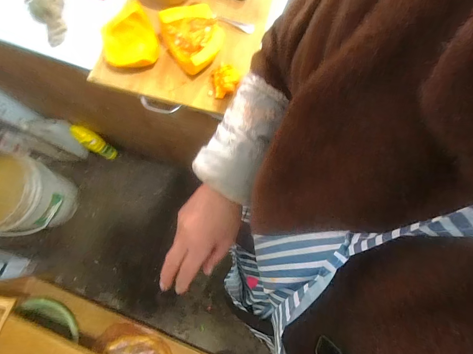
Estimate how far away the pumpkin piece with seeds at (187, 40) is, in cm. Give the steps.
Endpoints: (163, 9), (202, 72)
True size: about 13.9 cm
Size in pixels = sqrt((202 - 163)^2 + (72 - 9)^2) = 74 px
Focal length: about 260 px
Depth = focal length * true size / size in pixels = 260 * 13.9 / 74 = 48.8 cm
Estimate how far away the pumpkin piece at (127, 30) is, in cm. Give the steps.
Endpoints: (130, 0), (130, 69)
True size: about 13.4 cm
Size in pixels = 69 - 0 = 69 px
Depth = focal length * true size / size in pixels = 260 * 13.4 / 69 = 50.5 cm
